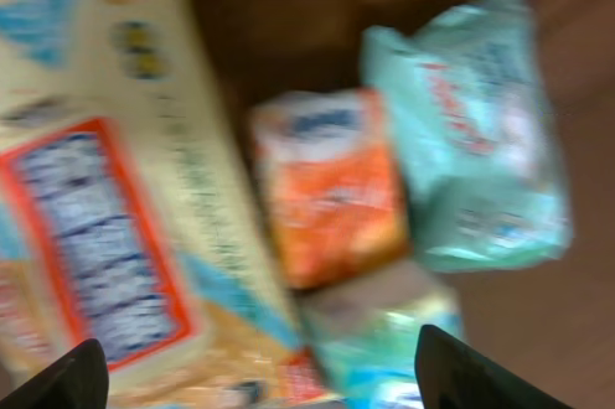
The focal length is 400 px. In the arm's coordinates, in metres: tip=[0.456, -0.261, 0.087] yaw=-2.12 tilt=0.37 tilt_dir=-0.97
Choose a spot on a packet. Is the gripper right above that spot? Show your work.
Packet: at (331, 191)
Where the gripper would land: (229, 303)
Offset right in the image ≈ 0.040 m
Offset up in the image ≈ 0.041 m
Image right, in the arm's axes = (cos(yaw), sin(yaw)) = (cos(-2.12), sin(-2.12)) = (-0.522, -0.853)
Image up, in the arm's axes = (-sin(yaw), cos(yaw)) = (0.853, -0.522)
Move = offset right × image right + offset up × image up = 0.040 × (-0.522, -0.853) + 0.041 × (0.853, -0.522) = (0.014, -0.056) m
Goal = tip + move = (0.456, -0.261) + (0.014, -0.056) = (0.470, -0.317) m
Distance to move = √(0.014² + (-0.056)²) = 0.058 m
Lined up (within 0.02 m)? 0.058 ≥ 0.02, so no
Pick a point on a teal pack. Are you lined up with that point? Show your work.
Teal pack: at (455, 76)
Where the gripper would land: (229, 303)
Offset right in the image ≈ 0.087 m
Offset up in the image ≈ 0.085 m
Image right, in the arm's axes = (cos(yaw), sin(yaw)) = (cos(-2.12), sin(-2.12)) = (-0.522, -0.853)
Image up, in the arm's axes = (-sin(yaw), cos(yaw)) = (0.853, -0.522)
Move = offset right × image right + offset up × image up = 0.087 × (-0.522, -0.853) + 0.085 × (0.853, -0.522) = (0.027, -0.119) m
Goal = tip + move = (0.456, -0.261) + (0.027, -0.119) = (0.483, -0.380) m
Distance to move = √(0.027² + (-0.119)²) = 0.122 m
Lined up (within 0.02 m)? 0.122 ≥ 0.02, so no
